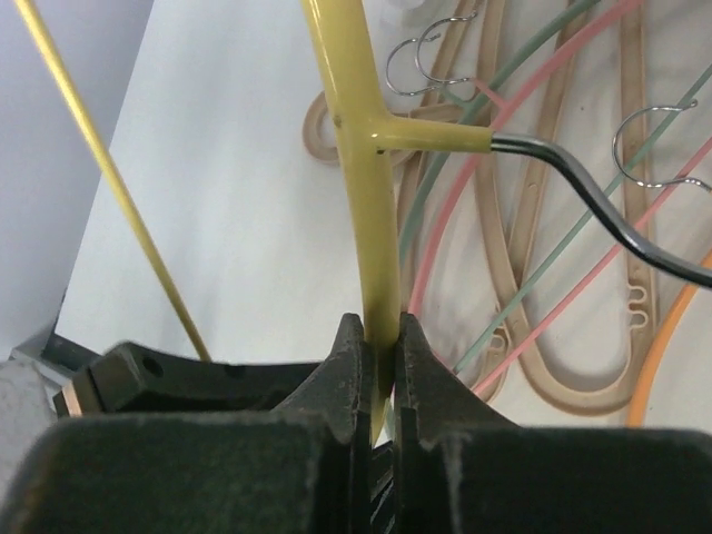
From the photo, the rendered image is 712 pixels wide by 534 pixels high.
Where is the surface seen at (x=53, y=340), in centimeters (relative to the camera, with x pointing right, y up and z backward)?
(-36.2, -8.9, -60.1)

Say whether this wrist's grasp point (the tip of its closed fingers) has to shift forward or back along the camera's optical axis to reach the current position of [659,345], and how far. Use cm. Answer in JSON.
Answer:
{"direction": "forward", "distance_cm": 10.3}

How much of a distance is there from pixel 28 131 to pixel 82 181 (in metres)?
0.085

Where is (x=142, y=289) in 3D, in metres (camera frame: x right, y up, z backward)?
(-0.226, -0.024, -0.527)

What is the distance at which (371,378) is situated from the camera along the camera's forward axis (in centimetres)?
9.3

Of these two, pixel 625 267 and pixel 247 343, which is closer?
pixel 625 267

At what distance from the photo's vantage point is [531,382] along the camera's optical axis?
0.955 feet

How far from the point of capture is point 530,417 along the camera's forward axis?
0.292 meters

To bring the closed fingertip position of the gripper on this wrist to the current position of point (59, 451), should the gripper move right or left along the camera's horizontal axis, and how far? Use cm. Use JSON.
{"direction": "left", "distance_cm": 3.0}

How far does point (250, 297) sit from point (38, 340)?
0.381 m

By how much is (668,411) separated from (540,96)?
0.217 m

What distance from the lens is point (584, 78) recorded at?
313 mm

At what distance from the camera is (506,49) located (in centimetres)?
34.6

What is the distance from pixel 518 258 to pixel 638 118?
0.114 metres

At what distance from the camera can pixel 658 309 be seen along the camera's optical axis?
0.264 meters

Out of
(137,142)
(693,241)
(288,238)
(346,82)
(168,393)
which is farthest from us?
(137,142)

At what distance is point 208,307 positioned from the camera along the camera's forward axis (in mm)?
468

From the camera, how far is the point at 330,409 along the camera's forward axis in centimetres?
7.8

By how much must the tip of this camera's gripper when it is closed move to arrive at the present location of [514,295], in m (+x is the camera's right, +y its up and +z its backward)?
(0.094, -0.001, -0.155)

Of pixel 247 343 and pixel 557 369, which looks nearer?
pixel 557 369

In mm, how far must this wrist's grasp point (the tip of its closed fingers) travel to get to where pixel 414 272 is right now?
207

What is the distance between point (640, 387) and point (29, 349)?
0.687 m

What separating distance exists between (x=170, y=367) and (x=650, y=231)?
0.882 ft

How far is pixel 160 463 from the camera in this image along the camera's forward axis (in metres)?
0.033

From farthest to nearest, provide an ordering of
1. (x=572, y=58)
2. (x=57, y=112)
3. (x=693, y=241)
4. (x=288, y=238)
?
(x=57, y=112)
(x=288, y=238)
(x=572, y=58)
(x=693, y=241)

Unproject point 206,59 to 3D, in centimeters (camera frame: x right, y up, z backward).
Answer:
(-16.7, 23.3, -55.0)

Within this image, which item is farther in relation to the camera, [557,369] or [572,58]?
[572,58]
